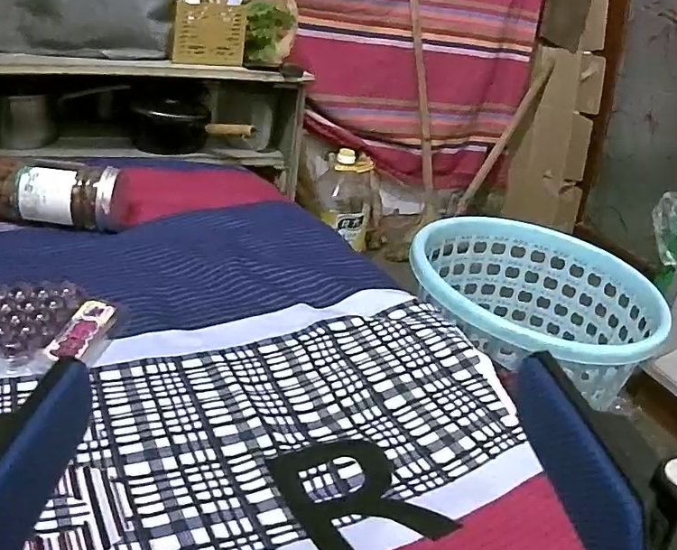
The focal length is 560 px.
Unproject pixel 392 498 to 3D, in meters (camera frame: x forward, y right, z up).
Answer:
(0.259, 0.027, -0.111)

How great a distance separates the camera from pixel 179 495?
0.790 feet

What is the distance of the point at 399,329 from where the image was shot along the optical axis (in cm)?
37.6

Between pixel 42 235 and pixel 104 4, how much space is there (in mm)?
776

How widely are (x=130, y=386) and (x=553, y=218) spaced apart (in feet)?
6.33

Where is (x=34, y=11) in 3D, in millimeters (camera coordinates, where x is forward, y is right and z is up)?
(974, -657, 555)

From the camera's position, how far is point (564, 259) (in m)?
0.57

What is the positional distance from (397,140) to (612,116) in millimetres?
782

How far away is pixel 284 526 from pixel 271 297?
0.650ft

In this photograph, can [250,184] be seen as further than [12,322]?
Yes

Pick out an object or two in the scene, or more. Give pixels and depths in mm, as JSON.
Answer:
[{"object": "light blue plastic basket", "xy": [536, 295], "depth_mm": 598}]

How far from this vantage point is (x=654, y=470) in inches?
2.86

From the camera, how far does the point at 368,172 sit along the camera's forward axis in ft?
4.91

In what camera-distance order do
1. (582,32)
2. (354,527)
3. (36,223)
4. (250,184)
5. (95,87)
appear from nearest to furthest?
(354,527)
(36,223)
(250,184)
(95,87)
(582,32)

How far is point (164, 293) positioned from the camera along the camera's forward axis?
1.289 feet

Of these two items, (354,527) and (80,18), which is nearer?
(354,527)

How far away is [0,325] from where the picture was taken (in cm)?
30.7

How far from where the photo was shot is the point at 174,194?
540 millimetres
